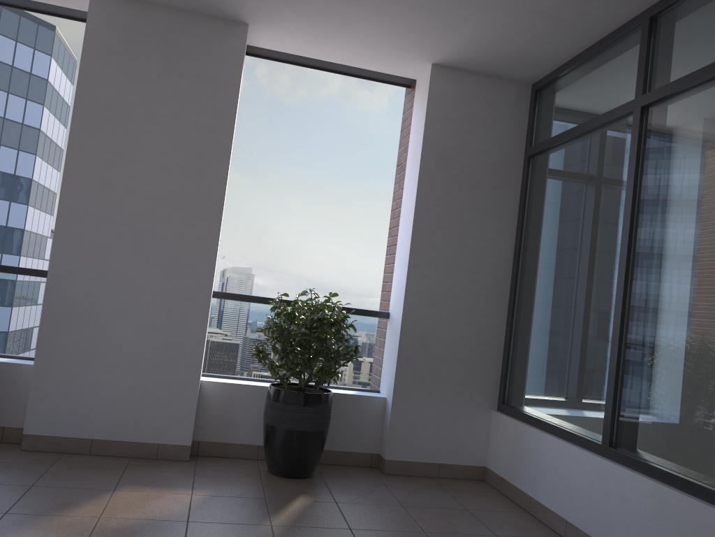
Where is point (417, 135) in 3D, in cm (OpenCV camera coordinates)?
(44, -97, 454)

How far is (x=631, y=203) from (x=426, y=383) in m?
1.85

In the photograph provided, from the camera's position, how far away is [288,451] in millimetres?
3830

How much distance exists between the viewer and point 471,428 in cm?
440

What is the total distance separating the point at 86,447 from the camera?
3.85m

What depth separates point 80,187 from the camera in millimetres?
3895

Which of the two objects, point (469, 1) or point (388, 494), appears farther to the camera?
point (388, 494)

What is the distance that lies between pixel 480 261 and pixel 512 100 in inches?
47.8

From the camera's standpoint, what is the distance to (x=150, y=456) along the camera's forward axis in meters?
3.93

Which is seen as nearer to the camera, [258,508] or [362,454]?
[258,508]

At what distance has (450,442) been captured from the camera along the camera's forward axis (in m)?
4.36

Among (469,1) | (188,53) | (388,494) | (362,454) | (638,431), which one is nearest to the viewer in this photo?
(638,431)

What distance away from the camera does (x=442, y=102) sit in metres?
4.43

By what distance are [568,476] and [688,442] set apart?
866 millimetres

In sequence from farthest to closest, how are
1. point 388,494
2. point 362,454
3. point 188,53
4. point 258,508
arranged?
point 362,454 > point 188,53 > point 388,494 > point 258,508

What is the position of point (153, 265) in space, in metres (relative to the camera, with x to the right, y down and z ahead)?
(-1.31, -0.02, 3.97)

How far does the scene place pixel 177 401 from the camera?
3.97 metres

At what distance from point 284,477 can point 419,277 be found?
1.60m

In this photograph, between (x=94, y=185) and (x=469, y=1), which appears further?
(x=94, y=185)

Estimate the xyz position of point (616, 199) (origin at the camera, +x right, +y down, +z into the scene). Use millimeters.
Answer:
(1435, -381, 3426)

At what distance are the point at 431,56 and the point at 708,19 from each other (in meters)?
1.82

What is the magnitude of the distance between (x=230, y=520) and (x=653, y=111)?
2.99 metres

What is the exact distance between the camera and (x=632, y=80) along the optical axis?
3.43 metres
